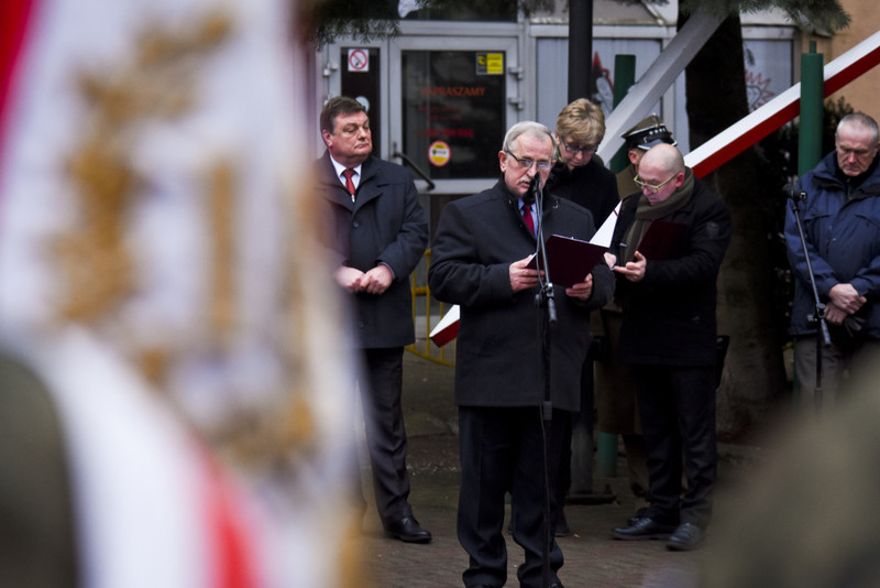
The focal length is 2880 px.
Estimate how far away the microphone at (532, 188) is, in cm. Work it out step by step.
Opposite edges: (538, 172), (525, 203)
Physical size across the line of sight: about 12.4 cm
Apparent size = sqrt((538 - 525)^2 + (203 - 172)^2) = 34 px
Distance = focal length * physical size / apparent size = 2880 * 12.4 / 34 = 1050.4 cm
